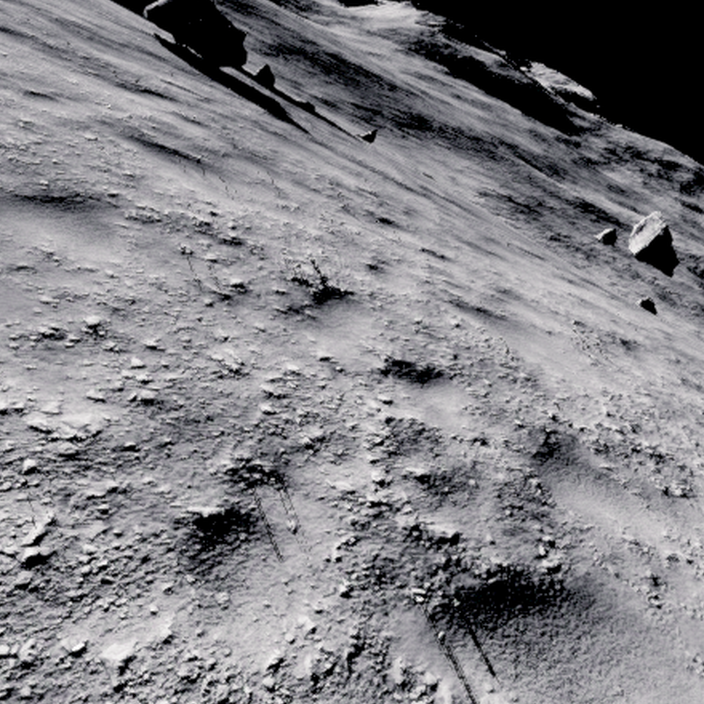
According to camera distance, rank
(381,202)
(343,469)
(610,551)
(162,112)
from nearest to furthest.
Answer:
(343,469)
(610,551)
(162,112)
(381,202)

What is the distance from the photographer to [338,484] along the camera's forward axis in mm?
2546

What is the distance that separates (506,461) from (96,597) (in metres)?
2.65

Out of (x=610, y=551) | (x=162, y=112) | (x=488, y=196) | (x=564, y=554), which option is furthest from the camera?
(x=488, y=196)

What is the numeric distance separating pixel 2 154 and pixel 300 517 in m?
3.90

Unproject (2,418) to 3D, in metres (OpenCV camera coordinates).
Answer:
(-1.47, 0.28, 2.00)

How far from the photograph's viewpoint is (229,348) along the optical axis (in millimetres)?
3212

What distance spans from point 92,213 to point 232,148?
4064 mm

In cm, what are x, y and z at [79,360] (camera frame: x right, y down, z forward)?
(-140, 5, 251)

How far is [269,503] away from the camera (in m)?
2.24

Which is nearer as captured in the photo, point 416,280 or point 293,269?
point 293,269

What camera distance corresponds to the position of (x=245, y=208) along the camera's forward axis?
5.48 metres

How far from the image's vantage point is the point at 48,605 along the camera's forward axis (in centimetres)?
147

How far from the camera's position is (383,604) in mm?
2030

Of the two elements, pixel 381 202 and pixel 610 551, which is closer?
pixel 610 551

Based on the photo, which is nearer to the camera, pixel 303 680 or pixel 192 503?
pixel 303 680

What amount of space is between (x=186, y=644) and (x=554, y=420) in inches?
140

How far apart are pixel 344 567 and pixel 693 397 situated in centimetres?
674

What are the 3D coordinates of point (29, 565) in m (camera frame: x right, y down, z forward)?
(-1.07, 0.71, 1.54)

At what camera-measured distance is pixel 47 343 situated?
99.4 inches

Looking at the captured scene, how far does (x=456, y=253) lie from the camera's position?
857 cm

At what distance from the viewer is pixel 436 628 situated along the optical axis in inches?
80.4

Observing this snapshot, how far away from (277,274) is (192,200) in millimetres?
1291
